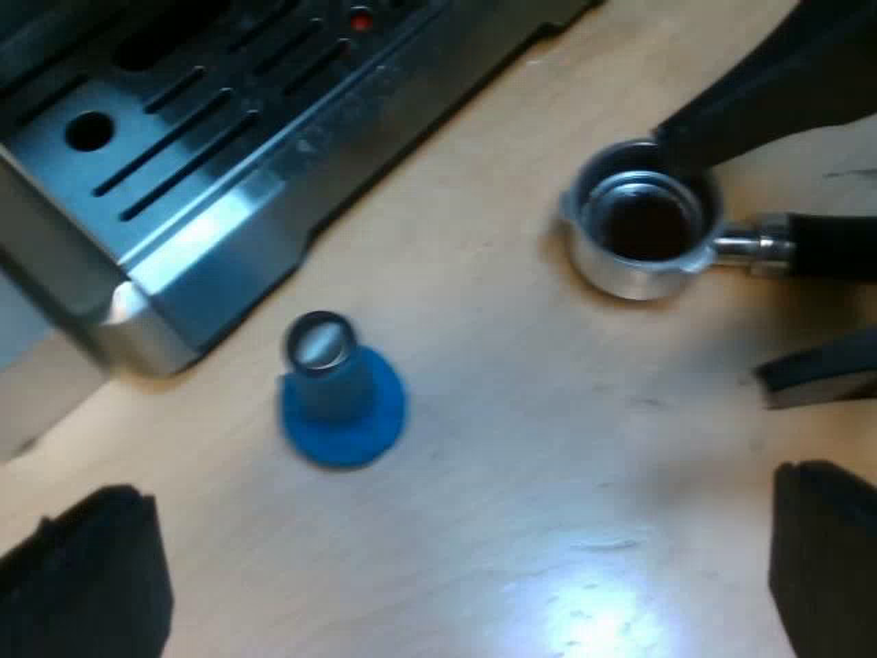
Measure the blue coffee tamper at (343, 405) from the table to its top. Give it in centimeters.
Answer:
6.9 centimetres
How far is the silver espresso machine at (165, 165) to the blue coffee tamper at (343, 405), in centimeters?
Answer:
11.3 centimetres
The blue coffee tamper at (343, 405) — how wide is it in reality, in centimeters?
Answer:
4.8 centimetres
